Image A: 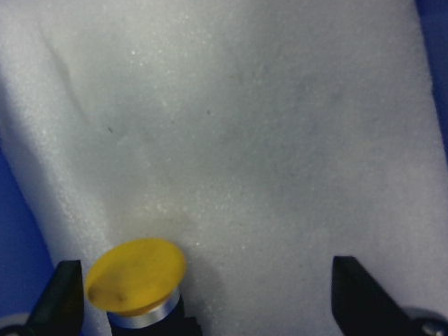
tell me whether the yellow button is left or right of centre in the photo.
left
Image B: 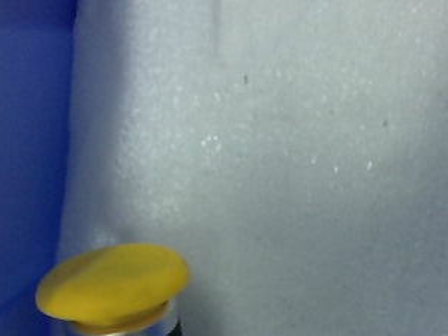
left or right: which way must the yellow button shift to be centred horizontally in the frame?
right
